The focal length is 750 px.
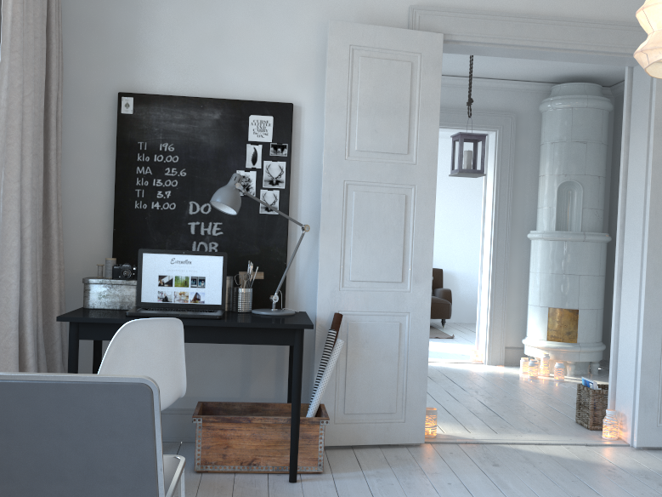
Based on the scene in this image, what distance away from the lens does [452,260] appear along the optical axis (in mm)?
11505

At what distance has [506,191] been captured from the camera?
744 cm

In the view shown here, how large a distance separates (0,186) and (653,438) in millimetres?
3774

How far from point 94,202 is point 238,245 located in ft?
2.69

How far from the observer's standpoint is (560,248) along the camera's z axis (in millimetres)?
6954

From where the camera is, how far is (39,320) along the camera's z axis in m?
3.67

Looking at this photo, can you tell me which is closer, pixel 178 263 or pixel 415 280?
pixel 178 263

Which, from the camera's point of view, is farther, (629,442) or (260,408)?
(629,442)

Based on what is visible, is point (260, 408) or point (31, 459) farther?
point (260, 408)

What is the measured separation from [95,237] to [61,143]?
0.53 meters

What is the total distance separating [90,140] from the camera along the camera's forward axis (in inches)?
164

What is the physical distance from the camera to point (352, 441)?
417cm

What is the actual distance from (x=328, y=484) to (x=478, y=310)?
450 centimetres

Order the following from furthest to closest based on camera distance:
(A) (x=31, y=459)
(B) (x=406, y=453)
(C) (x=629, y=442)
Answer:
(C) (x=629, y=442)
(B) (x=406, y=453)
(A) (x=31, y=459)

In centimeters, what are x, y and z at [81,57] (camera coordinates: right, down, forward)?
(-136, -104, 416)

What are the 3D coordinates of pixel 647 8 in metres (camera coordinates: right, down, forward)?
(0.73, -0.55, 1.74)

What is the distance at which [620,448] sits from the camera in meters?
4.41

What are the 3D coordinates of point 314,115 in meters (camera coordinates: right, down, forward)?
(-0.10, -0.75, 4.28)

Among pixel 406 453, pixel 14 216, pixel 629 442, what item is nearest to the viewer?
pixel 14 216

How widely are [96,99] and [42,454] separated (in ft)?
8.92

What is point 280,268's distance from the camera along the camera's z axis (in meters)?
4.21

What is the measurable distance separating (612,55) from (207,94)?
2.37m

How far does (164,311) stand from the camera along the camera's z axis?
360 centimetres
